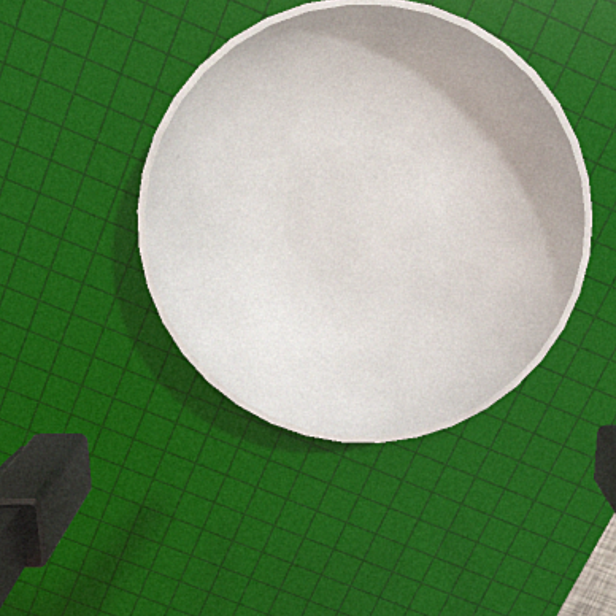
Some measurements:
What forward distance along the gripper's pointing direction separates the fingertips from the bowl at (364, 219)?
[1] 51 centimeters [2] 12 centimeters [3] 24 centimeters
[3] 24 centimeters

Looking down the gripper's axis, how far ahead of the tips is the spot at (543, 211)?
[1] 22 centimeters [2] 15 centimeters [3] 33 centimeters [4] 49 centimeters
[1] 22 centimeters

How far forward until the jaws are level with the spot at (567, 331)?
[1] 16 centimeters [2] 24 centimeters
[2] 24 centimeters

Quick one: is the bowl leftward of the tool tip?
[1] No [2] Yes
[1] No

